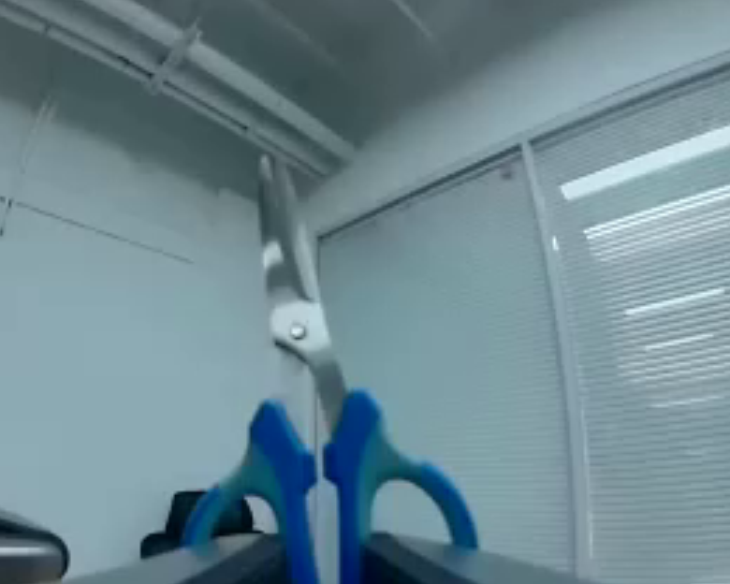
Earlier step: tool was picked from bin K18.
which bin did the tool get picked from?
Bin K18
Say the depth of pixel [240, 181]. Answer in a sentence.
It's roughly 2.25 m from the lens.
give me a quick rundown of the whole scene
A pair of scissors with blue handles stands upright in front of the camera, blades pointing up. Behind it are a pale wall, windows or glass panels with blinds, and pipes along the ceiling. There's a dark object low in the background and a shiny rounded one at the lower left edge.
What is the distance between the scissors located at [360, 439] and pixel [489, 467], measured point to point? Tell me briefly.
Roughly 1.37 m.
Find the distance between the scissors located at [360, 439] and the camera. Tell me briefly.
Around 0.11 m.
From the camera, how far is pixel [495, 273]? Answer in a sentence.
The depth is 1.51 m.
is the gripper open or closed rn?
It looks closed or nearly closed, with the dark fingers at the bottom edge around the item.
